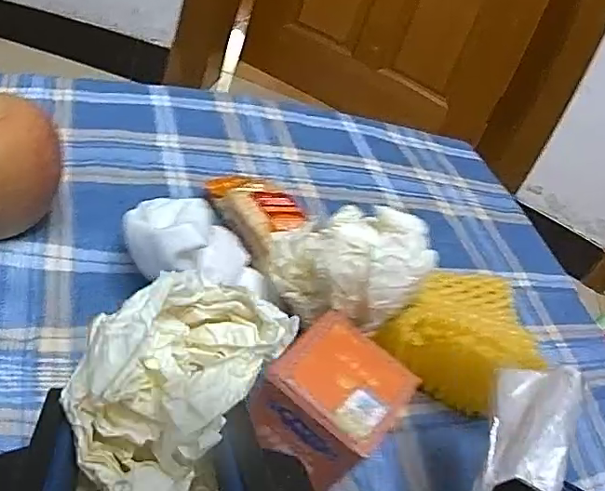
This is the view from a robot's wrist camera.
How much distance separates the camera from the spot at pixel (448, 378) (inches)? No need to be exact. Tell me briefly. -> The spot at pixel (448, 378) appears at a camera distance of 10 inches.
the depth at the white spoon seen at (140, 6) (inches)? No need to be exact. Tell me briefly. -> I don't see the white spoon anywhere in the frame.
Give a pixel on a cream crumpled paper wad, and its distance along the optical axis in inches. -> (169, 389), 4 inches
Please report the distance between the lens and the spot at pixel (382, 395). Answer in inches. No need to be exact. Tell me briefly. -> The z-distance from the camera to the spot at pixel (382, 395) is 8 inches.
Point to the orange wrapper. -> (258, 202)
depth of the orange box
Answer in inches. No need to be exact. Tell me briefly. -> The orange box has a depth from the camera of 7 inches.
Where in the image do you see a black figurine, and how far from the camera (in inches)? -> This image doesn't seem to have a black figurine in it.
